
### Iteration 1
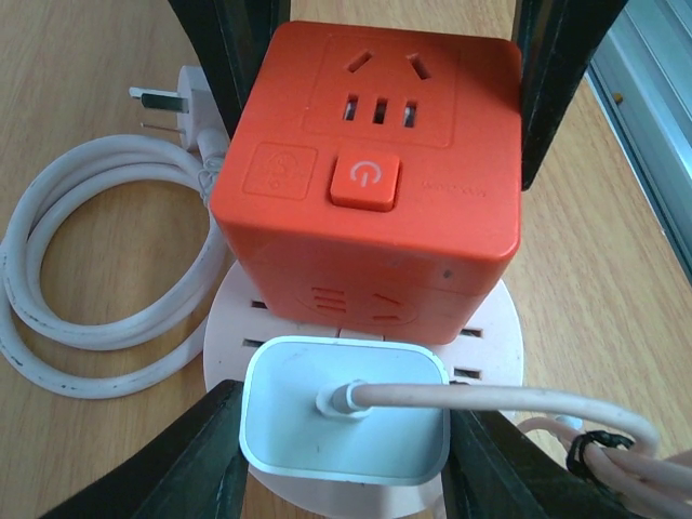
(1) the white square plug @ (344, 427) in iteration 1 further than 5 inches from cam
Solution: no
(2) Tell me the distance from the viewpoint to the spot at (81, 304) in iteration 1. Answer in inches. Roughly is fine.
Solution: Relative to the camera, the spot at (81, 304) in iteration 1 sits at a depth of 7 inches.

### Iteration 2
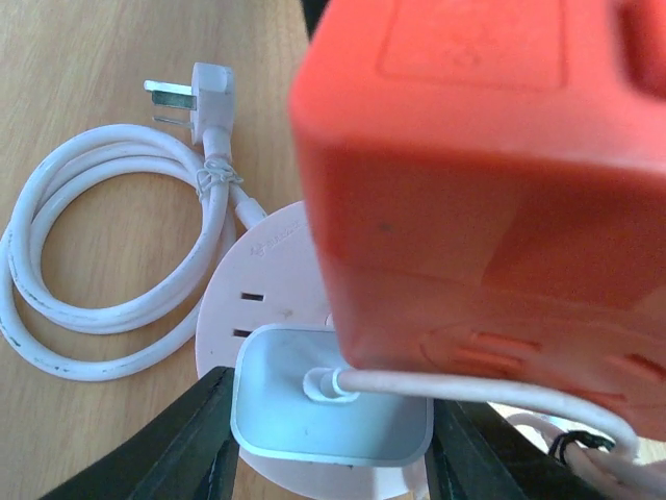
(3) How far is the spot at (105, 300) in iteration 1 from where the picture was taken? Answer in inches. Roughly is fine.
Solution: The spot at (105, 300) in iteration 1 has a depth from the camera of 7 inches.
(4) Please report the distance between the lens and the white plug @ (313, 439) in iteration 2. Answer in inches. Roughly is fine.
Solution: From the lens, the white plug @ (313, 439) in iteration 2 is about 3 inches away.
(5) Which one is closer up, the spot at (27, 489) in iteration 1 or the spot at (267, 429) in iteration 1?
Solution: Comparing how far the spot at (27, 489) in iteration 1 and the spot at (267, 429) in iteration 1 are from the camera, the nearer is the spot at (267, 429) in iteration 1.
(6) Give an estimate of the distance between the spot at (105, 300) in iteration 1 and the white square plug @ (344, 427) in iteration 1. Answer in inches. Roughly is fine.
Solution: The white square plug @ (344, 427) in iteration 1 lies at a distance from the spot at (105, 300) in iteration 1 of about 5 inches.
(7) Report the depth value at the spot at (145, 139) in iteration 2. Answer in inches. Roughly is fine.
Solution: The distance between the lens and the spot at (145, 139) in iteration 2 is 7 inches.
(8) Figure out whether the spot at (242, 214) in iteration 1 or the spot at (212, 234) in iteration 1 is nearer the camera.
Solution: Depth-wise, of the spot at (212, 234) in iteration 1 and the spot at (242, 214) in iteration 1, the nearer is the spot at (242, 214) in iteration 1.
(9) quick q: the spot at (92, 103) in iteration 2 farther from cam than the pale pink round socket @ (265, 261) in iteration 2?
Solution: yes
